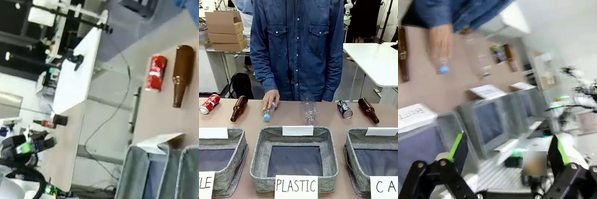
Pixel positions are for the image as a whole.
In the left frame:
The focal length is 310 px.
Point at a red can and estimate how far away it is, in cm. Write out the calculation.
Pixel: (156, 72)
Endpoints: (153, 89), (160, 55)
Size in pixels = sqrt((160 - 153)^2 + (89 - 55)^2) = 35 px
True size ≈ 12.4 cm
Distance from the camera = focal length * true size / size in pixels = 310 * 12.4 / 35 = 109.8 cm
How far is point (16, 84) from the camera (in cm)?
564.4
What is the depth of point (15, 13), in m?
5.511
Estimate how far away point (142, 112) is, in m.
1.172
